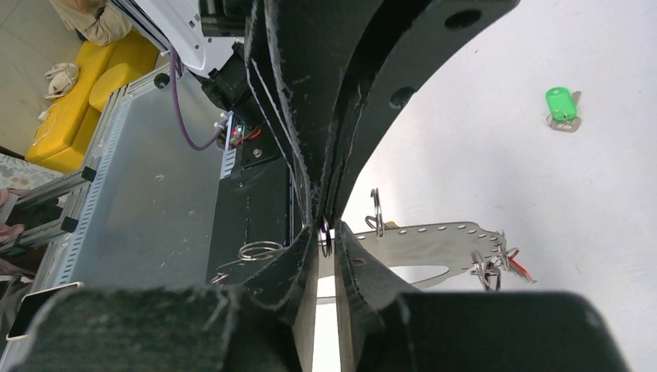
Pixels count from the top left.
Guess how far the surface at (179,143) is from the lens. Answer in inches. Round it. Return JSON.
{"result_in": 26}
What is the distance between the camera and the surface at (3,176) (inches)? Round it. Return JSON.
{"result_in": 79}
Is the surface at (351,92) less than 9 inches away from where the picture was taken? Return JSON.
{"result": true}
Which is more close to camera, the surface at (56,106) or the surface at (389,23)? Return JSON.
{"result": "surface at (389,23)"}
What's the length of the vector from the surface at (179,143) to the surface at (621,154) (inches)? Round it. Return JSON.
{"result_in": 27}
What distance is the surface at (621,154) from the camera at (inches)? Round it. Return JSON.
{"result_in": 12}
